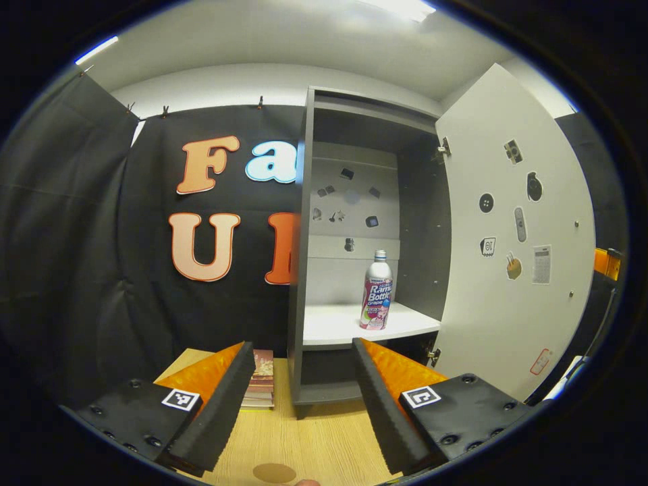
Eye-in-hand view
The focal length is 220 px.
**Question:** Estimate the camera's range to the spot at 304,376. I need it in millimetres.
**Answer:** 537 millimetres.

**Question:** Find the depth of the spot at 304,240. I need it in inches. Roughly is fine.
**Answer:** 15 inches.

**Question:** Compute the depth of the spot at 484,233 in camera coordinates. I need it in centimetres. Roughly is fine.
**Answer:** 36 centimetres.

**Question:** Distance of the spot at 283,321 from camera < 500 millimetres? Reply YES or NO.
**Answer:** NO.

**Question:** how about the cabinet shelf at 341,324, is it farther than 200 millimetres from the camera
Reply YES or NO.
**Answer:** YES.

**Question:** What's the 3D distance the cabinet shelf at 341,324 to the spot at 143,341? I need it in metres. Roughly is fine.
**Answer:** 0.95 metres.

